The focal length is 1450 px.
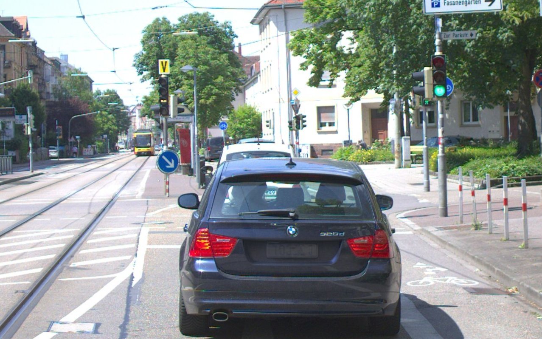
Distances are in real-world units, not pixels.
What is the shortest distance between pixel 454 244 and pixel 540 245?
287 cm

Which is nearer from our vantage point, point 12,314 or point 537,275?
point 12,314

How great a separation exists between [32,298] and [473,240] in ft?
29.0

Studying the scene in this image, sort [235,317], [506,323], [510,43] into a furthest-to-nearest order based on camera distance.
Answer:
[510,43] → [506,323] → [235,317]

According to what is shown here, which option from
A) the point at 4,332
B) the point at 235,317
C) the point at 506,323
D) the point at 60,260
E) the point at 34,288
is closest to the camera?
the point at 235,317

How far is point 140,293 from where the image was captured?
14.9m

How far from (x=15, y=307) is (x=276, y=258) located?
390cm

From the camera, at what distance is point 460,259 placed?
19391 millimetres

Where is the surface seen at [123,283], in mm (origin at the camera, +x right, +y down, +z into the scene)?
(-1617, 1239, 15949)

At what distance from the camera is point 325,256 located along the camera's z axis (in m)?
10.6

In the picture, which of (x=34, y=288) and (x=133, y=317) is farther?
(x=34, y=288)

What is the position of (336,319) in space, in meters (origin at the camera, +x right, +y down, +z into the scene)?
(0.47, 1.07, 10.49)

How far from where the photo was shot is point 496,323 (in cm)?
1288

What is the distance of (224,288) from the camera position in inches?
414

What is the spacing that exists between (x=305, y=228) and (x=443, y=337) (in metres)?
2.10

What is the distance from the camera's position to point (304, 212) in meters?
11.3

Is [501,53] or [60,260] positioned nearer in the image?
[60,260]

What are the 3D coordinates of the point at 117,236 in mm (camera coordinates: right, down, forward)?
(-2449, 1066, 23282)

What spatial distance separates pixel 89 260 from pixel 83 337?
728cm

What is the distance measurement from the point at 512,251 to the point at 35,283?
6.56 m

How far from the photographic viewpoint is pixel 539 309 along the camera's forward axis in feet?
46.6

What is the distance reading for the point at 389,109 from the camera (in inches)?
3060

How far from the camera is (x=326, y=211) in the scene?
10713mm
